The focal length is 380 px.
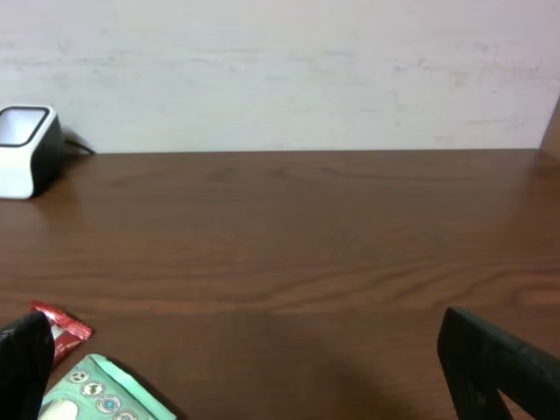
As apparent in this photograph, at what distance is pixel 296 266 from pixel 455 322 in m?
0.28

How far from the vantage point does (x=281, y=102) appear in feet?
1.86

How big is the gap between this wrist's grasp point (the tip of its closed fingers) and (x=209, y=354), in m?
0.20

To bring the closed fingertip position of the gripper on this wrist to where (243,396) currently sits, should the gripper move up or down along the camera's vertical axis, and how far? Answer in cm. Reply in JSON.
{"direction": "down", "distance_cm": 8.9}

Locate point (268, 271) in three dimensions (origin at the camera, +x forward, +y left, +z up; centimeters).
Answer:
(35.8, 1.1, -5.8)

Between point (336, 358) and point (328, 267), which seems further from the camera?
point (328, 267)

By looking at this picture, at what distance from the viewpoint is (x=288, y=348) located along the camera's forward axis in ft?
0.94

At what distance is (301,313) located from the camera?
1.037 feet

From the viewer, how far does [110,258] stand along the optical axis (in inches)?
14.14

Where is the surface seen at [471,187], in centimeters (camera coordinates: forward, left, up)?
(53.1, -25.4, 3.0)

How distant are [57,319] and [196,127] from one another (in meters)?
0.37

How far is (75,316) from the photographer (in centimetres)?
29.3

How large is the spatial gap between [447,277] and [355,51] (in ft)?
1.12

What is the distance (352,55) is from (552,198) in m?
0.32

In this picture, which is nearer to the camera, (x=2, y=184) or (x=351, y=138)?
(x=2, y=184)

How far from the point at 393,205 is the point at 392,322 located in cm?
19.3

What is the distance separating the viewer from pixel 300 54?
537mm

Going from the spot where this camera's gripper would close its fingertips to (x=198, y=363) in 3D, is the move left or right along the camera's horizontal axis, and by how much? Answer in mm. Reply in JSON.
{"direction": "left", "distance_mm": 48}

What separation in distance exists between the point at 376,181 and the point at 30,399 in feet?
1.62

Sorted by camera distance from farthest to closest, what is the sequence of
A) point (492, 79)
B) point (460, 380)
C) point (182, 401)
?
1. point (492, 79)
2. point (182, 401)
3. point (460, 380)

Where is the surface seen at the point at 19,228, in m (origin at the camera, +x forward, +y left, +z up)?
(0.391, 0.289, -0.020)

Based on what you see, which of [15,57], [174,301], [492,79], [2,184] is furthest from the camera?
[492,79]

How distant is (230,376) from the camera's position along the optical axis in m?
0.26

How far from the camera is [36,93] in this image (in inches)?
20.10

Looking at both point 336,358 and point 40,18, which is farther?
point 40,18

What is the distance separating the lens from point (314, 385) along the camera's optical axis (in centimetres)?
26.0

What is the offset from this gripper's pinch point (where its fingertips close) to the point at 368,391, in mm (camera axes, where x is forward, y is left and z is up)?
(166, -69, -87)
